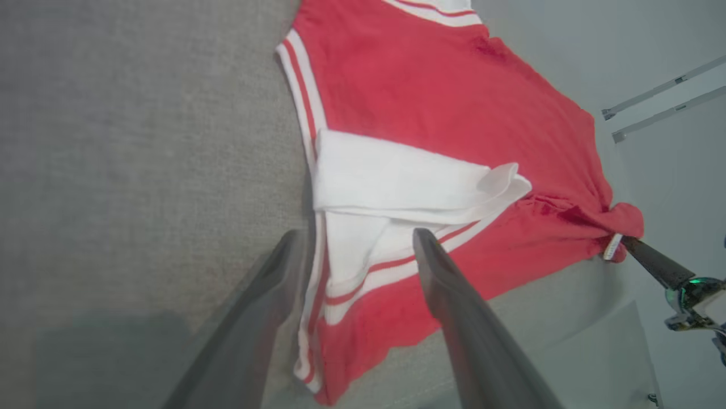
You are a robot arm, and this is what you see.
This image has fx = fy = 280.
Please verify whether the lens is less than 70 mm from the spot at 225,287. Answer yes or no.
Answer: no
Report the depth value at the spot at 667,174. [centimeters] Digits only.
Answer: 99.6
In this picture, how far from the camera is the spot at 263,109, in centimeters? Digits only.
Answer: 13.1
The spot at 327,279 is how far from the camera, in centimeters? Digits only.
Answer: 12.6
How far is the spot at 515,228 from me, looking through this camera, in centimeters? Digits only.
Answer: 21.8
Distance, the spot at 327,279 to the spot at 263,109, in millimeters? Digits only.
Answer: 85
